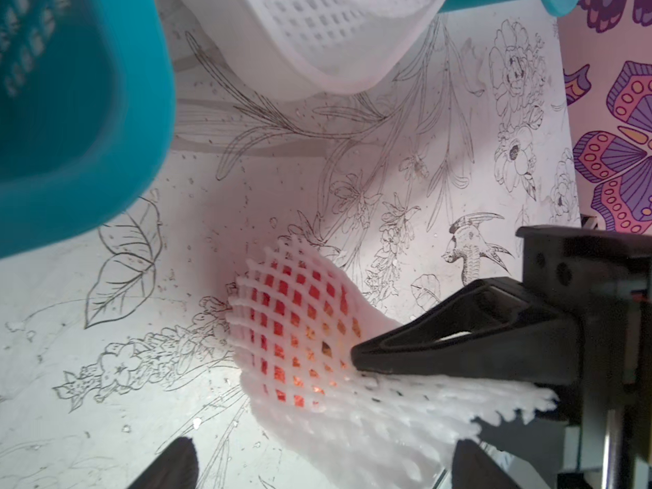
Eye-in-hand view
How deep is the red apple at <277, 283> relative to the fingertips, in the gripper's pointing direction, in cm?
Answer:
8.9
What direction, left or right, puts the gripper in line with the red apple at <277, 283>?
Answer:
left
